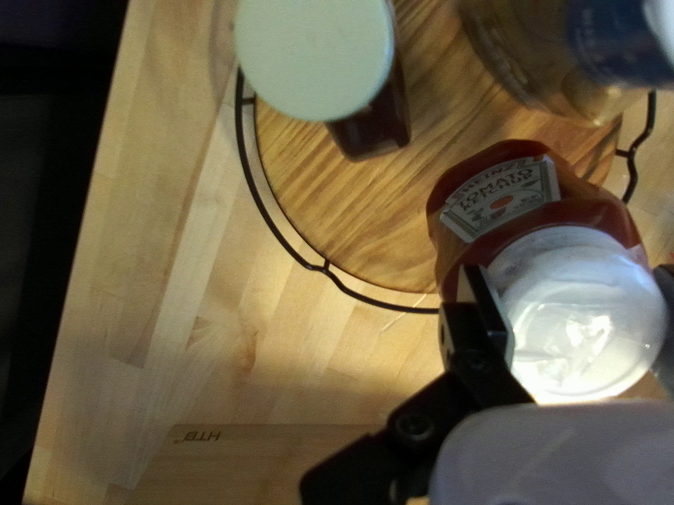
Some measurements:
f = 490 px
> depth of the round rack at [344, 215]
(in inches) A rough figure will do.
13
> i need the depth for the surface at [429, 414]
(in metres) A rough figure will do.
0.10
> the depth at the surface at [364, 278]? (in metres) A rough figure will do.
0.35
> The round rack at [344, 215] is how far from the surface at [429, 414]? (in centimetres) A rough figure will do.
24
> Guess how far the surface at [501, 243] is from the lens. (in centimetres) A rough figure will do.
16
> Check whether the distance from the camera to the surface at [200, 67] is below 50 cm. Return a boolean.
True
